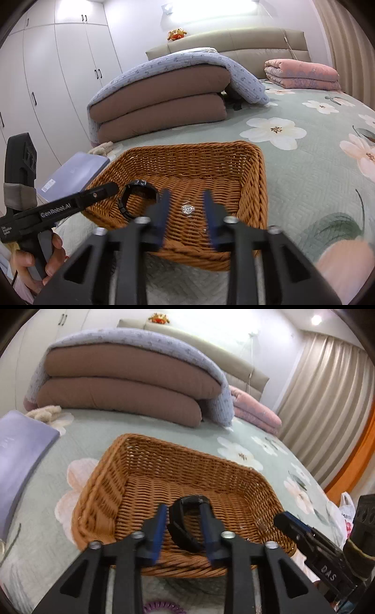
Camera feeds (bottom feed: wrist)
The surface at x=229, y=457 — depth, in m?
0.423 m
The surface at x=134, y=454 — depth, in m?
0.218 m
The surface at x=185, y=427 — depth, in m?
0.483 m
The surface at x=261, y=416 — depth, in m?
1.085 m
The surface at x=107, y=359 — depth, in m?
0.277 m
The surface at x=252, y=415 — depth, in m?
1.084 m
